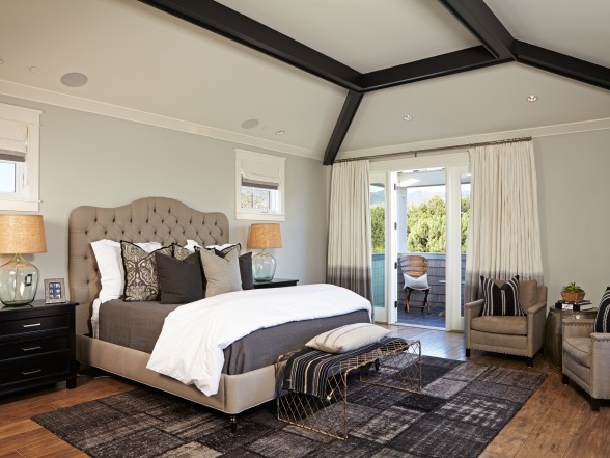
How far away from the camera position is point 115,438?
3.00 m

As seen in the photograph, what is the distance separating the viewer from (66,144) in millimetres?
4474

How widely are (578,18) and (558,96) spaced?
1.52 meters

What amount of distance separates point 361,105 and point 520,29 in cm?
235

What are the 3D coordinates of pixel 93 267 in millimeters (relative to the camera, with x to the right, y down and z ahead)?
(-1995, 362, 4587)

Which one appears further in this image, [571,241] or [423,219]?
[423,219]

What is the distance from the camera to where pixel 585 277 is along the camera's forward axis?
5543mm

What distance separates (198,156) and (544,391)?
4.22 metres

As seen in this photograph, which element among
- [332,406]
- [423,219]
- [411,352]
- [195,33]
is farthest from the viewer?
[423,219]

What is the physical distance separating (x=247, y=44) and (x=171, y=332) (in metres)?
2.61

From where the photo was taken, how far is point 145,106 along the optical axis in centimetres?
499

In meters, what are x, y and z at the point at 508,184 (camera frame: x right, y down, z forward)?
(2.43, -0.53, 5.89)

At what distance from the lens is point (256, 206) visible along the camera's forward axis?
6537 mm

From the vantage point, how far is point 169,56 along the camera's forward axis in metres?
4.41

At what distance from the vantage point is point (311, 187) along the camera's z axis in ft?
24.3

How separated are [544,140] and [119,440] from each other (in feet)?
17.7

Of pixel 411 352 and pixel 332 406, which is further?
pixel 411 352

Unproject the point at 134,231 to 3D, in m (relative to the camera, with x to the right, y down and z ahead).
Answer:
(-1.72, 0.02, 4.90)

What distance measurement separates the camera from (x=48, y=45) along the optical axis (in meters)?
3.82

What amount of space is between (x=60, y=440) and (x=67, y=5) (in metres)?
2.97

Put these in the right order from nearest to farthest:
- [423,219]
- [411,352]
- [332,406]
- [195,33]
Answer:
[332,406], [195,33], [411,352], [423,219]

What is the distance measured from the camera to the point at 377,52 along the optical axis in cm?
506

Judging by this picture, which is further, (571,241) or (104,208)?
(571,241)
